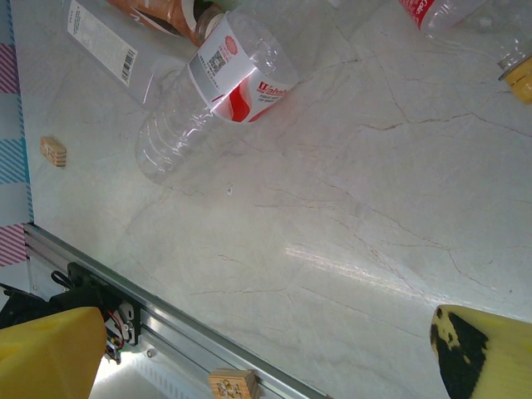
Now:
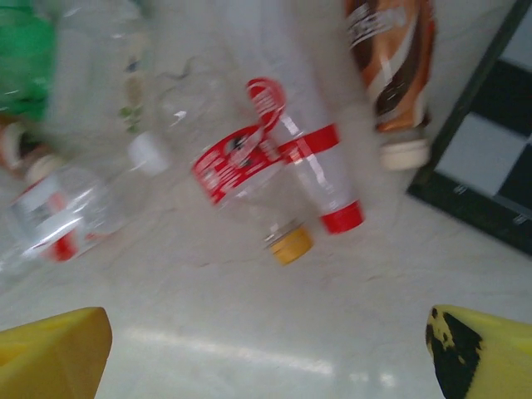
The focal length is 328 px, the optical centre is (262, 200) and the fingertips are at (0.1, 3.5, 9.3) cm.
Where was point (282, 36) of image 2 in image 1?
out of view
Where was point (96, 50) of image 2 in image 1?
out of view
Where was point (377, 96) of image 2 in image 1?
out of view
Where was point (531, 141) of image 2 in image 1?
out of view
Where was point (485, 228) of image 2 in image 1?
out of view
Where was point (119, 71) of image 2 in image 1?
out of view
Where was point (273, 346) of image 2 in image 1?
[485, 236]
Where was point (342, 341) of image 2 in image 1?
out of view
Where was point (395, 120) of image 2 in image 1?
out of view
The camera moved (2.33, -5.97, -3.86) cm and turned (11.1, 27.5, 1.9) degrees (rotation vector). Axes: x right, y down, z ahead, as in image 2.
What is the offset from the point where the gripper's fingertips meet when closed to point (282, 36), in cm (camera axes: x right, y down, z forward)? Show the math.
In image 1: out of view, so can't triangulate
Estimated depth ≈ 21.7 cm
Right of the camera = (x - centre x) · depth / focal length = (282 - 262) · 21.7 / 328 = 1.3 cm
Down from the camera = (y - centre y) · depth / focal length = (36 - 200) · 21.7 / 328 = -10.8 cm
Offset = (right, down, depth) - fingertips = (1.3, -10.8, 21.7) - (0.1, 3.5, 9.3) = (1.2, -14.3, 12.4) cm
Between the fingers? no
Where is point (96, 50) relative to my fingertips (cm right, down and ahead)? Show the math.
In image 1: out of view, so can't triangulate
Estimated depth ≈ 24.0 cm
Right of the camera ≈ -12.3 cm
Down from the camera ≈ -11.1 cm
Offset = (right, down, depth) - fingertips = (-12.3, -11.1, 24.0) - (0.1, 3.5, 9.3) = (-12.4, -14.6, 14.7) cm
Between the fingers? no
